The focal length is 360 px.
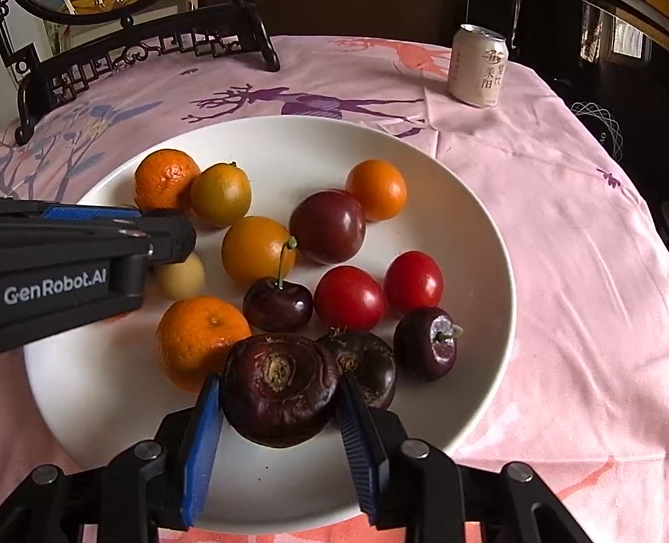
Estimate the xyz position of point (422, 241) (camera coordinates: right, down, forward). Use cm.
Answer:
(5.1, -1.7, 20.3)

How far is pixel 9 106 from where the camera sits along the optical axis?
83.4cm

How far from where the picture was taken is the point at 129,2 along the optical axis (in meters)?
0.322

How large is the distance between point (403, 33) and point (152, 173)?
3.314ft

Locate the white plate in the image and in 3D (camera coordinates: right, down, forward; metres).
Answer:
(479, 237), at (0.078, -0.019, 0.181)

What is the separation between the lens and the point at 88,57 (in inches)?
13.94

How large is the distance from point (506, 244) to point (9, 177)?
50.1 cm

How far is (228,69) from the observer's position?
412mm

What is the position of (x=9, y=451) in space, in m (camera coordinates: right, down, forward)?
(-0.171, 0.097, 0.114)

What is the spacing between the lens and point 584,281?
0.198m

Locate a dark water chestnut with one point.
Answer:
(279, 387)

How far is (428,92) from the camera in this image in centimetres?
36.7

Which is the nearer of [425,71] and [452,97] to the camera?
[452,97]

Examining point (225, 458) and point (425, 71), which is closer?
point (225, 458)

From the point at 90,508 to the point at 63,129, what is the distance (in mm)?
474

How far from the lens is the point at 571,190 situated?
10.15 inches

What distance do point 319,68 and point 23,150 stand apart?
0.415 metres

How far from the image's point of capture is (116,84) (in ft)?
1.364

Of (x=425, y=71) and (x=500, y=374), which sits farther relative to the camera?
(x=425, y=71)
